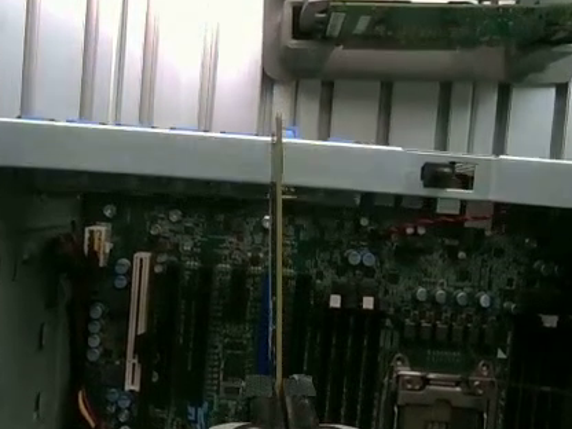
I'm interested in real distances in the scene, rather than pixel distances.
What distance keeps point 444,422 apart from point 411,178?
0.731ft

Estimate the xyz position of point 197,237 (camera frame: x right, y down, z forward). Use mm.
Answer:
(-57, 15, 342)

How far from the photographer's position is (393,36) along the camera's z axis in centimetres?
32.5

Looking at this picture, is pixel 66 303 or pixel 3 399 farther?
pixel 66 303

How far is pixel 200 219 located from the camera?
342 mm

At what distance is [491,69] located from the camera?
14.68 inches

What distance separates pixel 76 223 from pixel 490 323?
270mm

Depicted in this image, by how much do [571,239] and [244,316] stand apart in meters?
0.218

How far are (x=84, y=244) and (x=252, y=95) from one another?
0.144m

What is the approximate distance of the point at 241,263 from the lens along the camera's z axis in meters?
0.345

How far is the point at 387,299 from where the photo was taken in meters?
0.353

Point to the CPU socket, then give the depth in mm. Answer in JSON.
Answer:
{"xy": [442, 391], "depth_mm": 354}

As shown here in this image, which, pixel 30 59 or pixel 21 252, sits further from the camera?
pixel 30 59

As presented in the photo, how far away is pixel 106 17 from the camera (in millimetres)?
349

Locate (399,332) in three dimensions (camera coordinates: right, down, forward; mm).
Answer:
(73, 76, 355)

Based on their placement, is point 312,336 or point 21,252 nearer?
point 21,252

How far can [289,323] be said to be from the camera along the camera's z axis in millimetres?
348

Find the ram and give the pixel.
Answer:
(279, 248)

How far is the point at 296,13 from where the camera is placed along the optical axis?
0.321m
